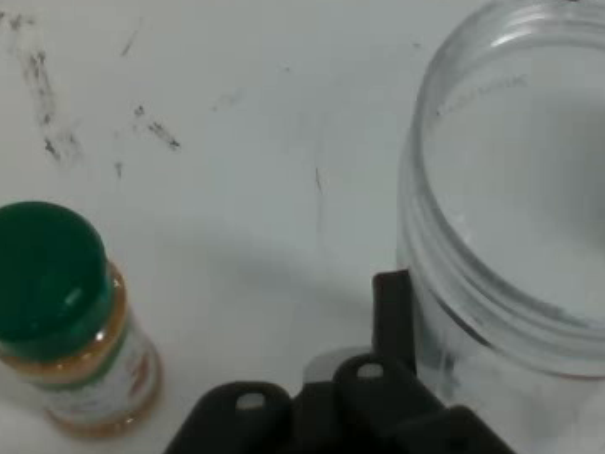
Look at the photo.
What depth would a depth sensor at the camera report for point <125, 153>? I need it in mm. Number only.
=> 386
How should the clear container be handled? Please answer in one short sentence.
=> Grip its side gently but firmly and keep it upright so it doesn't slip or tip.
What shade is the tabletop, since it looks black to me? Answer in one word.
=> White
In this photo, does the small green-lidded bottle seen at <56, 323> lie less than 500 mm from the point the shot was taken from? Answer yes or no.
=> Yes.
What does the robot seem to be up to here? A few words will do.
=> Gripping a clear jar
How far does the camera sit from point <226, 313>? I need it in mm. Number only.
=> 357
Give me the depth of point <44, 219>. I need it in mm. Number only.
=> 263
